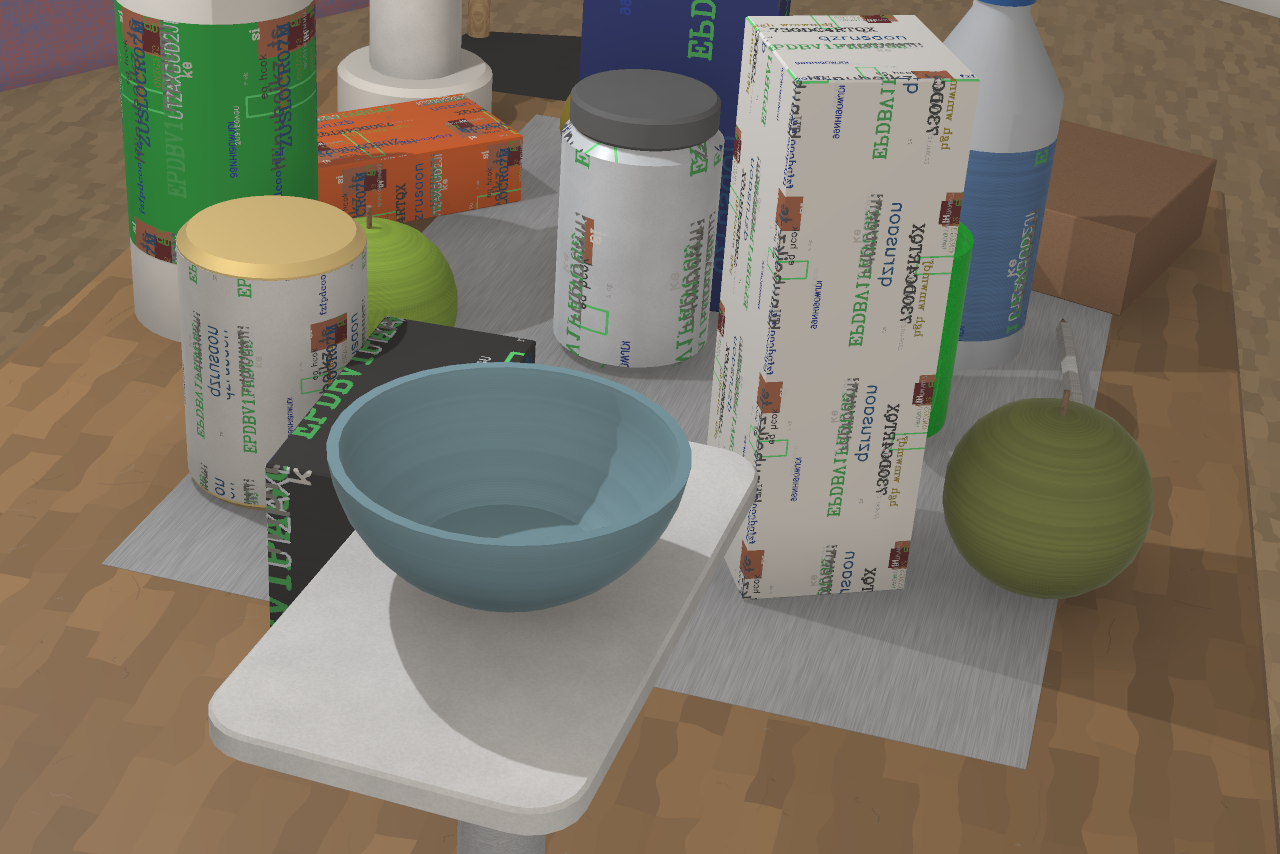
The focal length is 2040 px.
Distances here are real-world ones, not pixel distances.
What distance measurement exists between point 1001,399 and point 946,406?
0.142 feet

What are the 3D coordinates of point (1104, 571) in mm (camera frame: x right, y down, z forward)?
(177, 55, 775)

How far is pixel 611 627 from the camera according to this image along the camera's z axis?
1.674 ft

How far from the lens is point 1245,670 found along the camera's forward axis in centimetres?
77.2

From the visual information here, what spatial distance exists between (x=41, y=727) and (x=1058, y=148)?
2.131 ft

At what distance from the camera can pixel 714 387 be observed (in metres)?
0.82

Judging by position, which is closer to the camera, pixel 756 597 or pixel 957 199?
pixel 957 199

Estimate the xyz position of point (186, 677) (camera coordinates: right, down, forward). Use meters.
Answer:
(-0.162, 0.089, 0.727)

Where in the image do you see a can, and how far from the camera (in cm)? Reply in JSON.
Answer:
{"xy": [263, 329], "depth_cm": 78.1}

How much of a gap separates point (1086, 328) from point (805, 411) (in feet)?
1.04

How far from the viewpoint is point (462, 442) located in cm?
55.2

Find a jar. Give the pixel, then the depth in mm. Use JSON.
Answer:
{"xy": [637, 219], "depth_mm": 906}

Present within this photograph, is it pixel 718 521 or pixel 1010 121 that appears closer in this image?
pixel 718 521

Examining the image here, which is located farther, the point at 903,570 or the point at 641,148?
the point at 641,148

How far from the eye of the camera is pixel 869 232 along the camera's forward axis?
721 mm

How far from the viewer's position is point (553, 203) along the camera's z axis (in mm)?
1117

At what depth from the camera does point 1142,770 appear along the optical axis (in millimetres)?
715

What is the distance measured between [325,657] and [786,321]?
0.29 meters

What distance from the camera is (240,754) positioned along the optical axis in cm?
46.6
